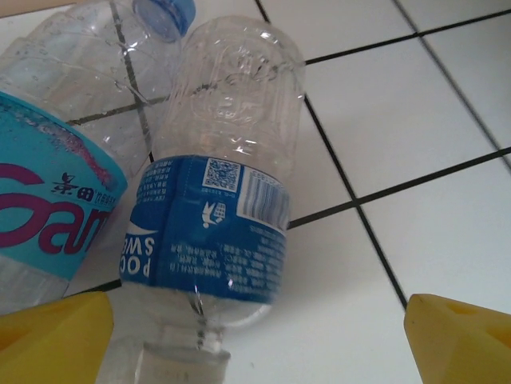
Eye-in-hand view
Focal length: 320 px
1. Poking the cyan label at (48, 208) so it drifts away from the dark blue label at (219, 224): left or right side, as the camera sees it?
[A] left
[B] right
[B] right
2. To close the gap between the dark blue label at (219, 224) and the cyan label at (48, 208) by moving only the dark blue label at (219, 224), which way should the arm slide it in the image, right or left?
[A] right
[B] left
[B] left
